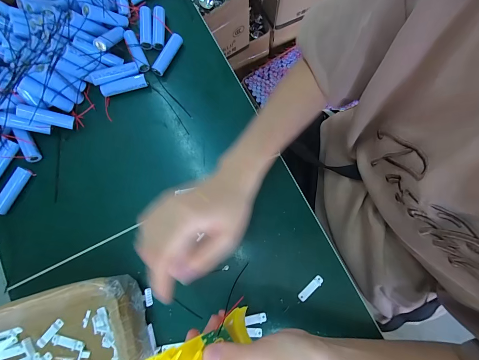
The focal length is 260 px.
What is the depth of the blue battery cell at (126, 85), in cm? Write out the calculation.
Edges: (100, 91), (145, 79)
Actual size: about 7.0 cm
Apparent size = sqrt((145 - 100)^2 + (91 - 79)^2) = 47 px
Depth = focal length * actual size / apparent size = 260 * 7.0 / 47 = 38.7 cm
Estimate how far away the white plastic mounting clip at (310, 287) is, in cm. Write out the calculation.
Edges: (299, 300), (322, 277)
Actual size: about 4.0 cm
Apparent size = sqrt((322 - 299)^2 + (300 - 277)^2) = 33 px
Depth = focal length * actual size / apparent size = 260 * 4.0 / 33 = 31.5 cm
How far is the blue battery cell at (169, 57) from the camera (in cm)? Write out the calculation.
Edges: (180, 35), (156, 74)
Actual size: about 6.9 cm
Apparent size = sqrt((180 - 156)^2 + (74 - 35)^2) = 46 px
Depth = focal length * actual size / apparent size = 260 * 6.9 / 46 = 39.0 cm
